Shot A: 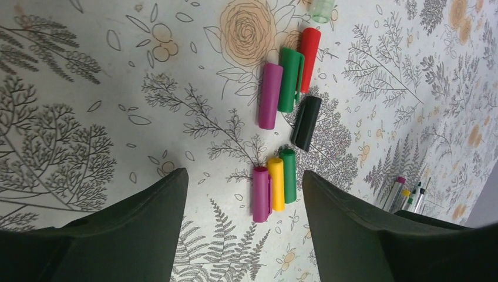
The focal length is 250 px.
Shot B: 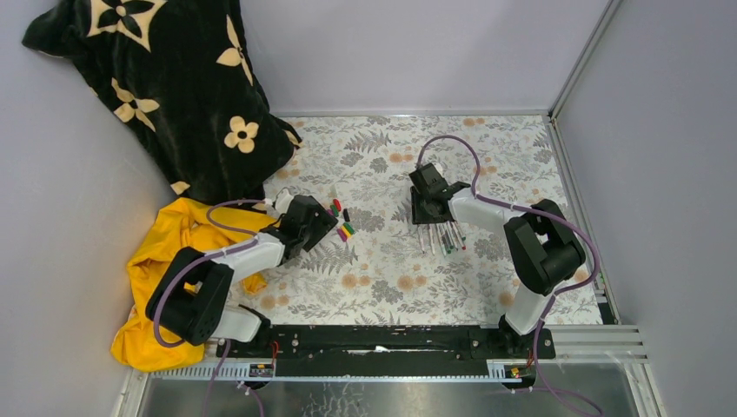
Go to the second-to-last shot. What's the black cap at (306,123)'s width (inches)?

0.6 inches

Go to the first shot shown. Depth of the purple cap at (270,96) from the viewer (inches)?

6.3 inches

